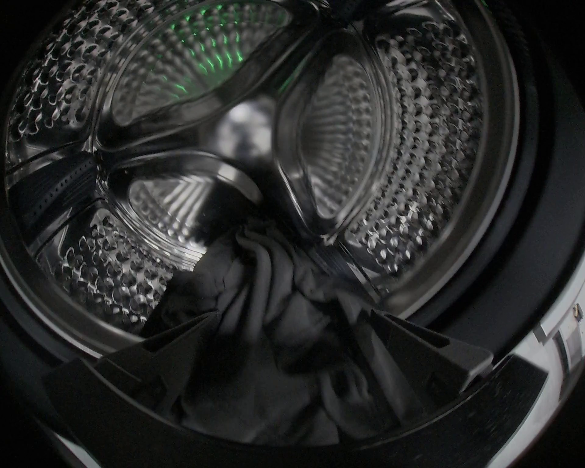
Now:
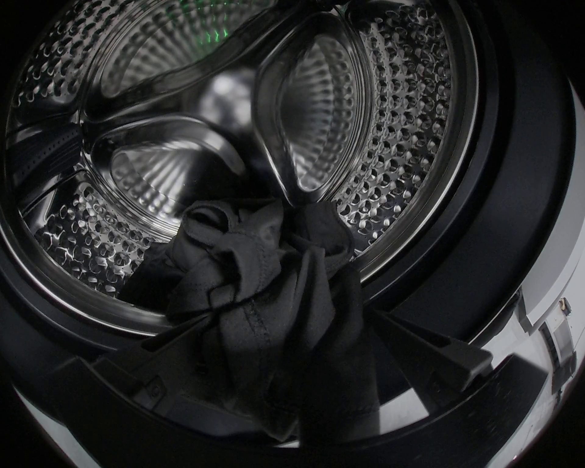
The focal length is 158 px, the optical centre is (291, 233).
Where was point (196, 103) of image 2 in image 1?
[212, 132]
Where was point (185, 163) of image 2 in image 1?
[202, 192]
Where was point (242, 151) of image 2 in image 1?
[260, 180]
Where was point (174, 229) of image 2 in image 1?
[194, 255]
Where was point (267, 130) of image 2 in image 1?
[287, 160]
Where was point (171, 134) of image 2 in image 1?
[188, 167]
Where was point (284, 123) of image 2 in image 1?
[303, 151]
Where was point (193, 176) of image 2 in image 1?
[210, 205]
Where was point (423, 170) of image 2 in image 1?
[446, 202]
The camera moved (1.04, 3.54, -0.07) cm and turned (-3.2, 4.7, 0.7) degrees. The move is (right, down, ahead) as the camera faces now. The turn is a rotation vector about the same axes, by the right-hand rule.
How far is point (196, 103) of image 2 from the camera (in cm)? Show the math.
Same point in image 1: (212, 132)
Lens distortion: too large to triangulate
Depth by eye ≈ 14.9 cm
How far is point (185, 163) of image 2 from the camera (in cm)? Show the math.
Same point in image 1: (202, 192)
Lens distortion: too large to triangulate
Depth by eye ≈ 19.9 cm
